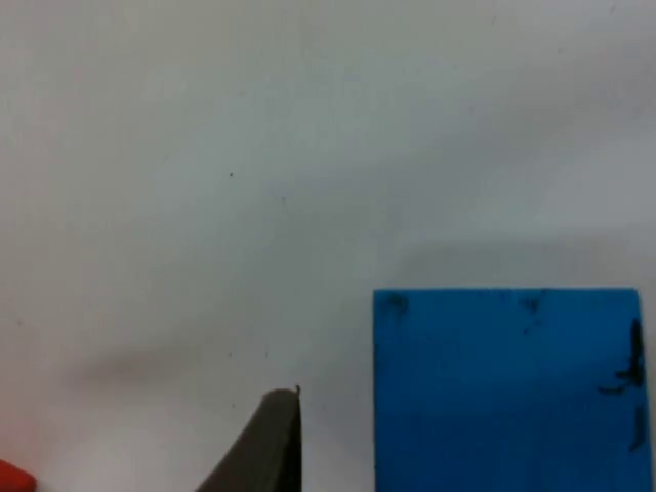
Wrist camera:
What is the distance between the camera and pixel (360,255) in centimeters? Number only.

16.8

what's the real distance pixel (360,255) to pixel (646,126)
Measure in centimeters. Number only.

8.2

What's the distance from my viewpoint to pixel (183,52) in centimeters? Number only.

18.0

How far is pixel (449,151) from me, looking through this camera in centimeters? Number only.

17.0

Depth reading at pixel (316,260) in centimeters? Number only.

16.9

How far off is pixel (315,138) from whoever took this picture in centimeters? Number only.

17.3

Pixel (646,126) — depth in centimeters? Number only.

16.6

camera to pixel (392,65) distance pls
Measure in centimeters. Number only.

17.4

